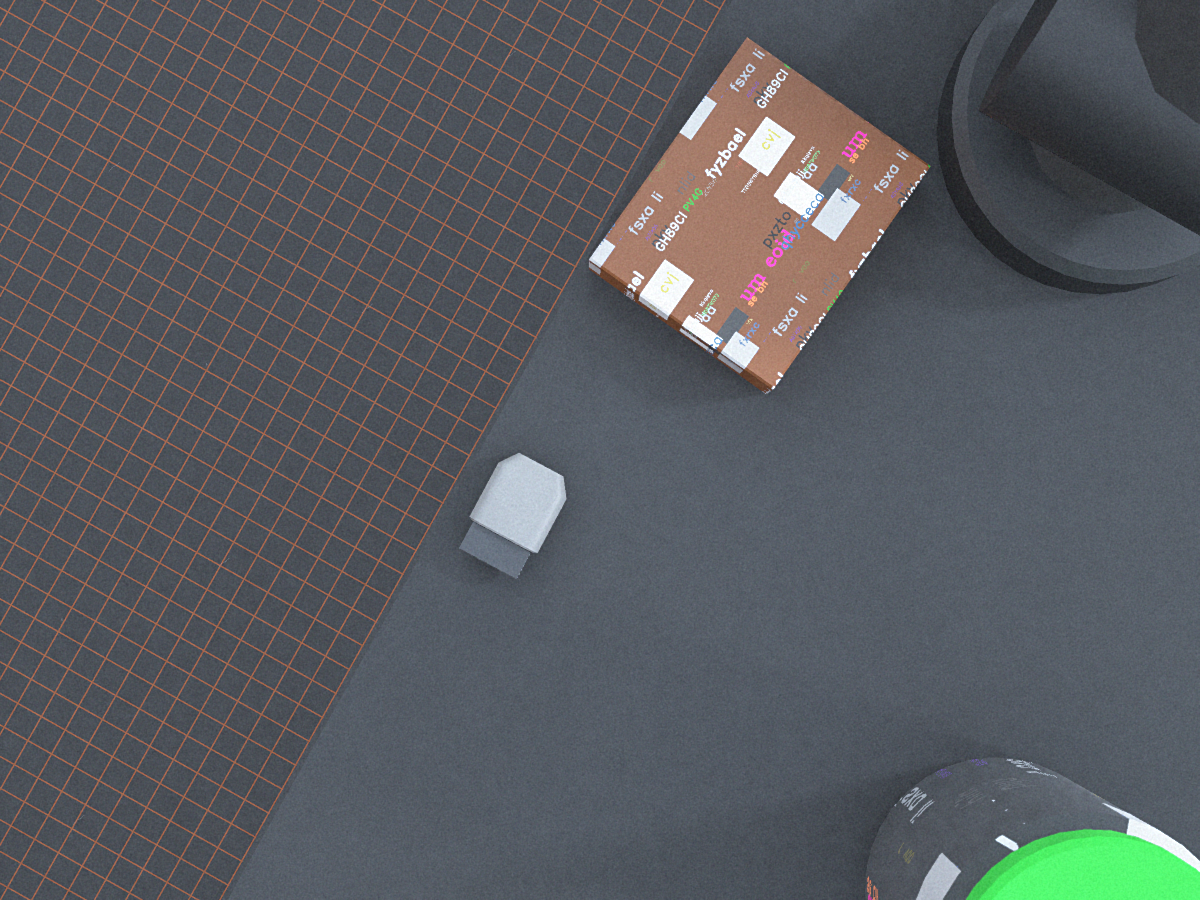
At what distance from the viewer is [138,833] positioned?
4.579 ft

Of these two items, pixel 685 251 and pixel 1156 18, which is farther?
pixel 685 251

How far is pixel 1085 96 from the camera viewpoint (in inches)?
19.98

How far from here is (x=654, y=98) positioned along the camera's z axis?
141.4cm

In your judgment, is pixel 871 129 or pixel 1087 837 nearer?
pixel 1087 837

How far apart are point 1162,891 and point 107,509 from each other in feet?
3.430

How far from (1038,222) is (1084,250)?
0.017 meters

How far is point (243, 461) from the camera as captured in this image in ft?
4.608

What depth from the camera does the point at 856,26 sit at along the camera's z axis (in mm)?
639

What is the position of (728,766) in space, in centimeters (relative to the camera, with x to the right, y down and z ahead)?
(4.2, 10.4, 63.1)

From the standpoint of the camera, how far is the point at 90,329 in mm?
1408

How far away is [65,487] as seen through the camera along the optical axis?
1.404 metres

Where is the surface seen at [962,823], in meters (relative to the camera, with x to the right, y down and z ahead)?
(0.103, 0.107, 0.547)

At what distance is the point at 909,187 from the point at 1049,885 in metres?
0.231

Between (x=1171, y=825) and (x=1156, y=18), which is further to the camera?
(x=1171, y=825)

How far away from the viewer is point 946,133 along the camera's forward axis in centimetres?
61.8

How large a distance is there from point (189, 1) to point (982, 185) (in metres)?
0.949
